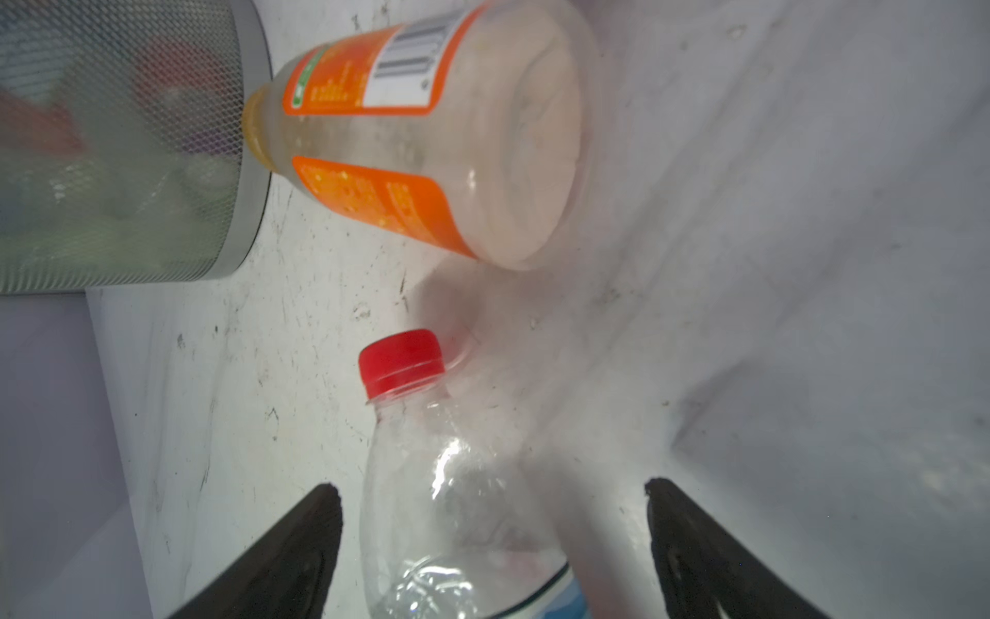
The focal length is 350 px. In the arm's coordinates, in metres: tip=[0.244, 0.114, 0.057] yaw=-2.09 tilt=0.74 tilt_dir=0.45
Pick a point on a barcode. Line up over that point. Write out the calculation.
Barcode: pixel (411, 52)
Going straight down, the gripper lands at: (554, 437)
Offset right in the picture ≈ -0.006 m
Offset up in the picture ≈ 0.101 m
Picture right, in the arm's axes = (cos(yaw), sin(yaw)) = (cos(-2.09), sin(-2.09)) = (-0.496, -0.868)
Picture up, in the arm's axes = (-sin(yaw), cos(yaw)) = (0.868, -0.496)
Move = offset right × picture right + offset up × picture up = -0.006 × (-0.496, -0.868) + 0.101 × (0.868, -0.496) = (0.091, -0.045) m
New position = tip + move = (0.244, 0.114) + (0.091, -0.045) = (0.335, 0.069) m
Length of the move = √(0.091² + (-0.045)²) = 0.102 m
Lined up before the move (within 0.02 m)? 0.102 ≥ 0.02, so no
